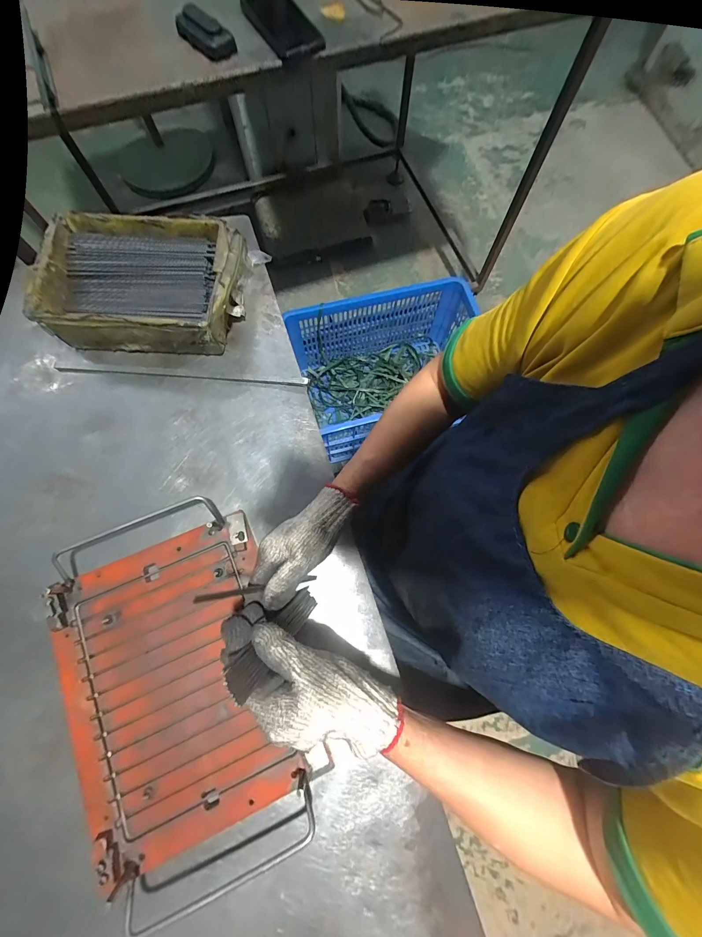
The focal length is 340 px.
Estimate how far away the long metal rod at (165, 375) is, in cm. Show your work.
Edge pixels: (55, 370), (309, 384)
True size: about 37.1 cm
Size in the image = sqrt((309 - 55)^2 + (384 - 370)^2) = 254 px
Distance = focal length * true size / size in the image = 340 * 37.1 / 254 = 49.7 cm
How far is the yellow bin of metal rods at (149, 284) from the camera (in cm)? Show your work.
Edge pixels: (27, 282), (240, 292)
True size: about 30.7 cm
Size in the image = sqrt((240 - 27)^2 + (292 - 282)^2) = 213 px
Distance = focal length * true size / size in the image = 340 * 30.7 / 213 = 49.0 cm
